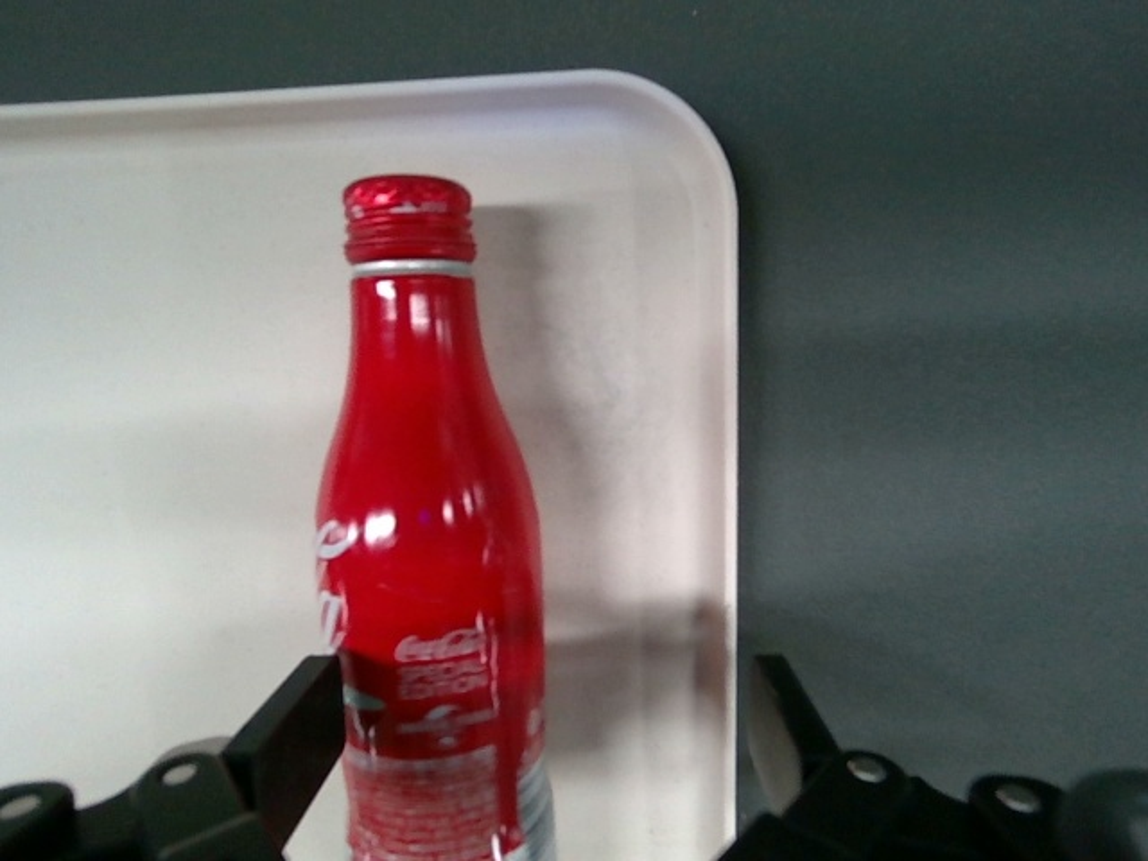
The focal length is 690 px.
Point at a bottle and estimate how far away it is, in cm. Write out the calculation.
Position in the image: (427, 551)
Endpoints: (318, 525), (537, 514)
Size in the image = sqrt((537 - 318)^2 + (525 - 514)^2) = 219 px
Physical size ≈ 4.7 cm
Distance from the camera = focal length * physical size / size in the image = 690 * 4.7 / 219 = 14.8 cm
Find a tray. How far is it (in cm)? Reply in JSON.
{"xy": [173, 269], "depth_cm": 18.5}
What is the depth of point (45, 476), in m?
0.196
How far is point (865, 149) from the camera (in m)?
0.170
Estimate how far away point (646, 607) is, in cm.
18.8
